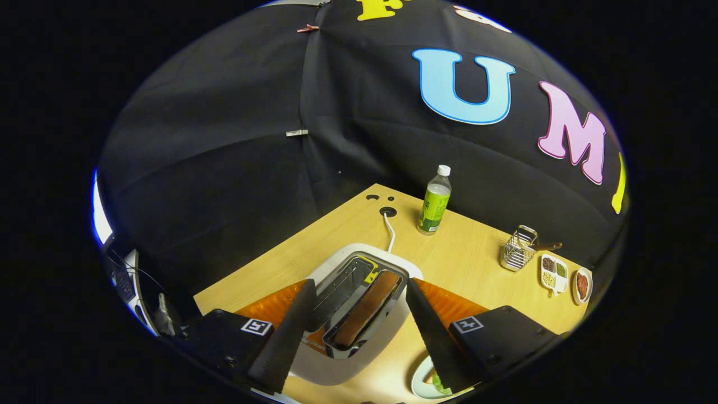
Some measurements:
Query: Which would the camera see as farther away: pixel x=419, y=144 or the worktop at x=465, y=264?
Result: Pixel x=419, y=144
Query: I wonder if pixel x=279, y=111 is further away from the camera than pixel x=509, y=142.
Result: Yes
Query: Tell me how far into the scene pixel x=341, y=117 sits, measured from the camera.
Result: ~67.2 centimetres
